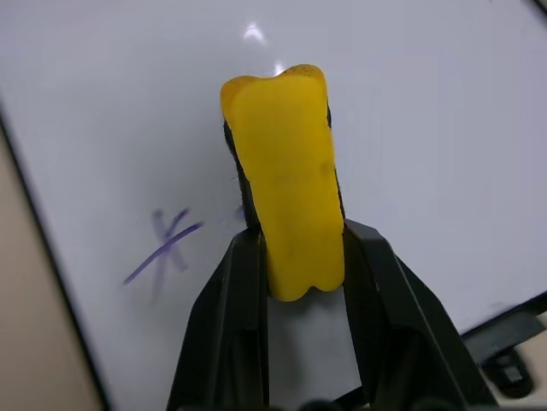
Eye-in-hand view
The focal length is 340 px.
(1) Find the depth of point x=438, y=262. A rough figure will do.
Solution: Approximately 12 cm.
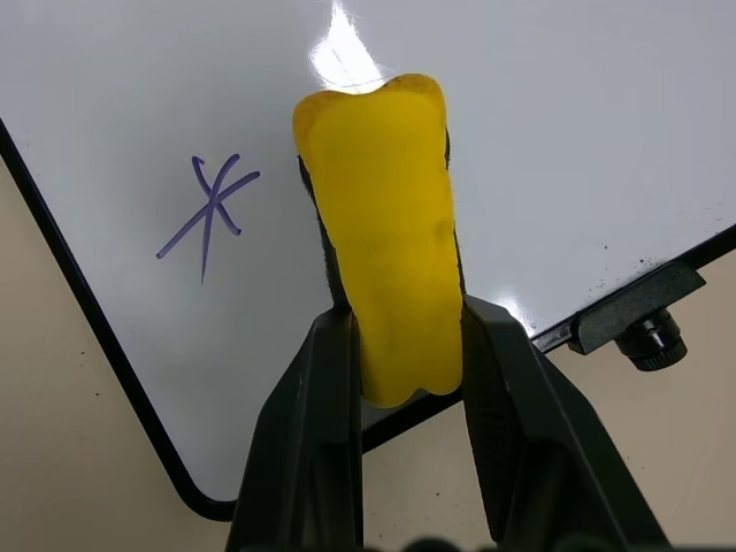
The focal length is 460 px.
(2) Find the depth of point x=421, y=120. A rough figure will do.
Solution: Approximately 9 cm.
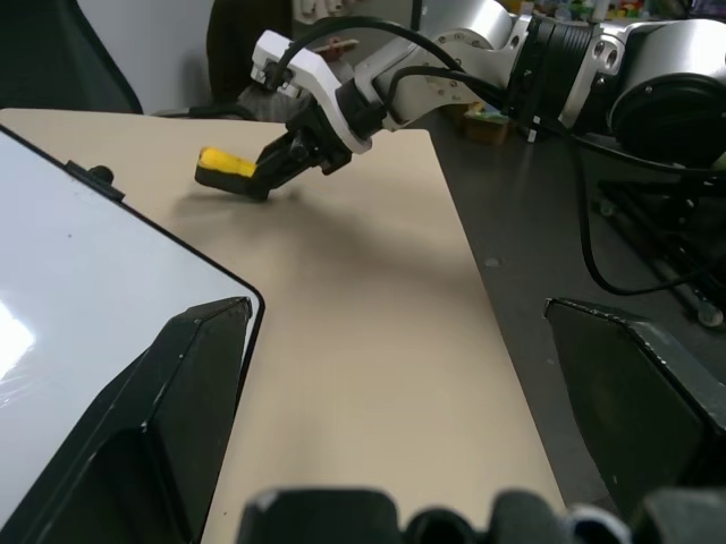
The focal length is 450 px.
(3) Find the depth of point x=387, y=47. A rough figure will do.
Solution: Approximately 33 cm.
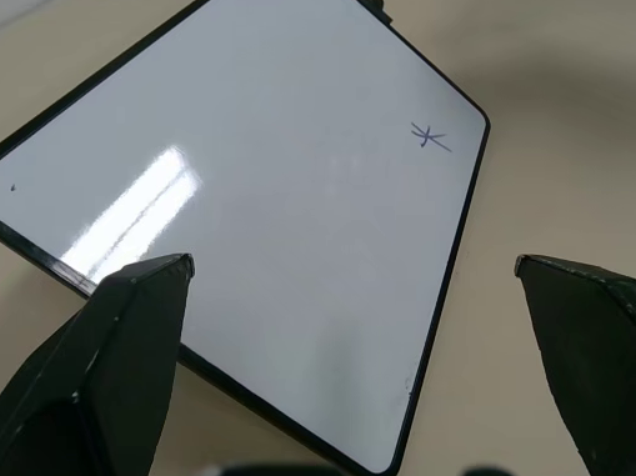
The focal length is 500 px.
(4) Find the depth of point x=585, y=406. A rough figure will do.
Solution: Approximately 8 cm.
